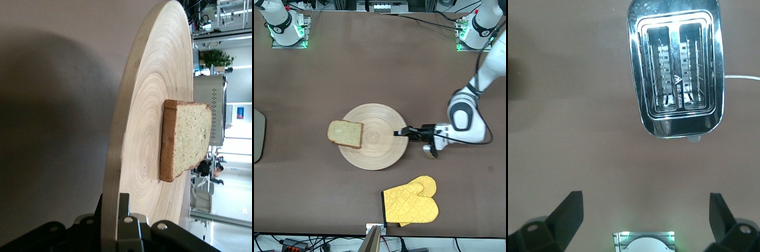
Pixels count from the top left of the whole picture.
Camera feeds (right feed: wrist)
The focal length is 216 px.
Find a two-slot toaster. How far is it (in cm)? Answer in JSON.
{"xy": [676, 63], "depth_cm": 37.4}
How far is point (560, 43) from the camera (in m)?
0.526
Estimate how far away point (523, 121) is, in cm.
58.5
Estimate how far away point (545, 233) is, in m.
0.103
